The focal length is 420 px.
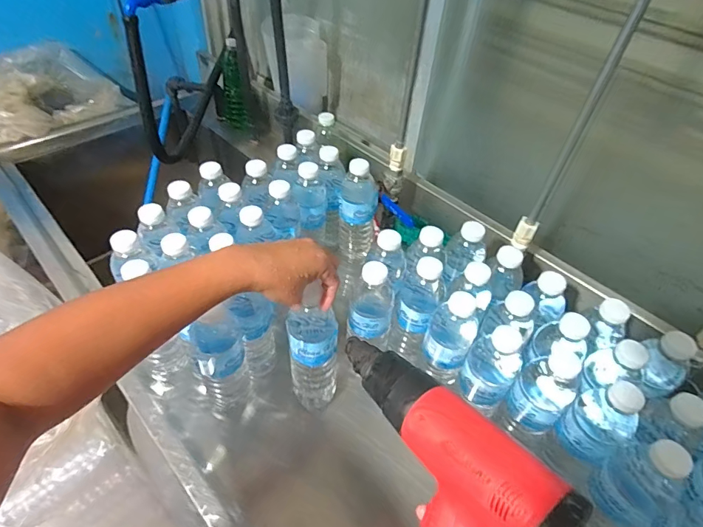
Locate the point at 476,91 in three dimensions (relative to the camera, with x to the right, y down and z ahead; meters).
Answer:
(0.252, -0.347, 0.848)

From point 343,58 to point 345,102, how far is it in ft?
0.34

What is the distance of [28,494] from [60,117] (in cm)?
93.1

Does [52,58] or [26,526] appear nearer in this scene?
[26,526]

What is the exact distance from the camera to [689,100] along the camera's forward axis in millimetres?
724

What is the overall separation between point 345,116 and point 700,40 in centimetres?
71.7

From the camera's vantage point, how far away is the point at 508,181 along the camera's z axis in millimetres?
887

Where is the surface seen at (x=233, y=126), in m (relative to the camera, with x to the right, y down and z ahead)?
(-0.318, -0.370, 1.138)

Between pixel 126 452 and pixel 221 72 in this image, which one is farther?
pixel 221 72

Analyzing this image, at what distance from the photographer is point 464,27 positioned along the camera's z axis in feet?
2.41

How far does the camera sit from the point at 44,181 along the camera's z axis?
3.529ft

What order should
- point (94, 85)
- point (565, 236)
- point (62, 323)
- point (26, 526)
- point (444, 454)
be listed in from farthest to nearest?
point (94, 85) → point (565, 236) → point (26, 526) → point (444, 454) → point (62, 323)

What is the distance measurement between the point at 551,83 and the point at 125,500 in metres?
1.09

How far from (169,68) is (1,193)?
56.1cm

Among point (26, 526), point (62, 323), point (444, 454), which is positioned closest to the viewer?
point (62, 323)

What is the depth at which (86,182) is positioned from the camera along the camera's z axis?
1.14 m

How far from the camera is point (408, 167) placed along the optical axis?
0.93 meters

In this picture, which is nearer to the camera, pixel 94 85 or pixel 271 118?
pixel 271 118

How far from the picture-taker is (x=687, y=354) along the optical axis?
1.518 ft

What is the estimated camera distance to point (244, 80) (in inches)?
41.17

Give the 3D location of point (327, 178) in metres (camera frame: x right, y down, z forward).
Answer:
(-0.040, -0.141, 0.704)

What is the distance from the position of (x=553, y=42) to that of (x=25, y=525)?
1.18 meters

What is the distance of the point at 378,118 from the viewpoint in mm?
989
